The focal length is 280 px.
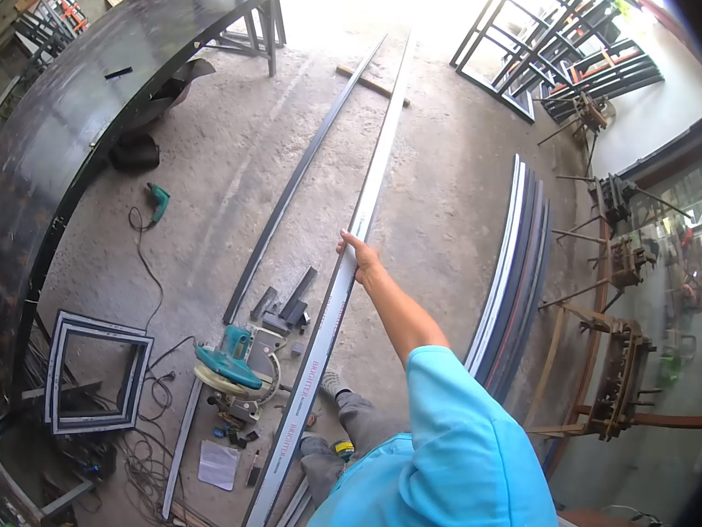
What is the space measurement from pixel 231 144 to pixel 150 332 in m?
1.168

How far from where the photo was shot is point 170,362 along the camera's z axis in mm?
1152

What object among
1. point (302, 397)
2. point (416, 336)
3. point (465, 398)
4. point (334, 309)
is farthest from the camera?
point (334, 309)

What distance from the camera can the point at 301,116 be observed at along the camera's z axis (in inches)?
62.98

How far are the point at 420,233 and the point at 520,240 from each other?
80.9 cm

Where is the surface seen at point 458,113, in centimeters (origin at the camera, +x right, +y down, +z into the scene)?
(89.8, -120.0, 193.5)

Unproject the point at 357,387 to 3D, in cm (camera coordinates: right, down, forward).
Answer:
(4.4, 63.1, 134.8)

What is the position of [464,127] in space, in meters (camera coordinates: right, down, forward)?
(0.921, -1.074, 1.930)

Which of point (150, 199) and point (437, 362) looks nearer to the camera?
point (437, 362)

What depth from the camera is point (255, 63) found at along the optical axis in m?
1.632

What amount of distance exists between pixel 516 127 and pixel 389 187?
5.409 feet

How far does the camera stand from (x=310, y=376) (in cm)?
55.4

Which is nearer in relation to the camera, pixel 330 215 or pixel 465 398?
pixel 465 398

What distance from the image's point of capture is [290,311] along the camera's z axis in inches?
52.00

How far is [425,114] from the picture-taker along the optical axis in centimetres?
185.2

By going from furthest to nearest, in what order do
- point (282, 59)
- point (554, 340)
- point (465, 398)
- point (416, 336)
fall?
point (282, 59)
point (554, 340)
point (416, 336)
point (465, 398)

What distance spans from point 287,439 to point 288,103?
1844 mm

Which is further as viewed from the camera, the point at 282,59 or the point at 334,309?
the point at 282,59

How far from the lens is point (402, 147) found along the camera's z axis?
1.656 meters

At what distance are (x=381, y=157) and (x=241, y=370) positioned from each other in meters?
0.817

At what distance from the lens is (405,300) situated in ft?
1.633

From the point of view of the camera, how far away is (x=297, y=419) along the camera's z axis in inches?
20.19

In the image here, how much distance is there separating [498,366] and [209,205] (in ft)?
6.257
